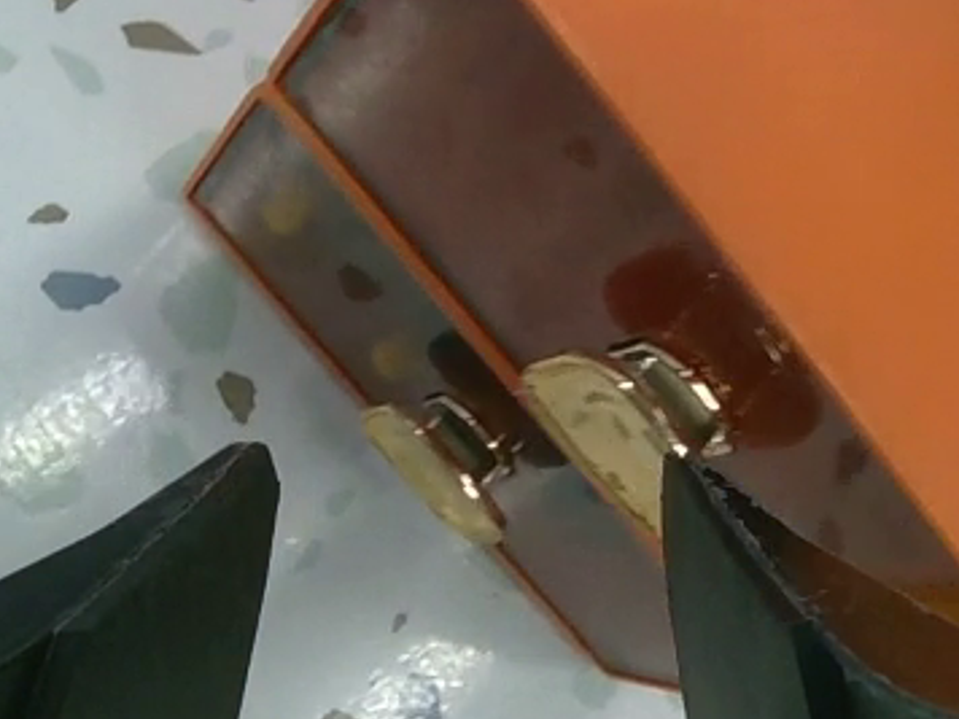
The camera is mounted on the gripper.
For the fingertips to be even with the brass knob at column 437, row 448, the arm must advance 42 mm.
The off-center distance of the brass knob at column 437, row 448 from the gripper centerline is 9 mm to the left.
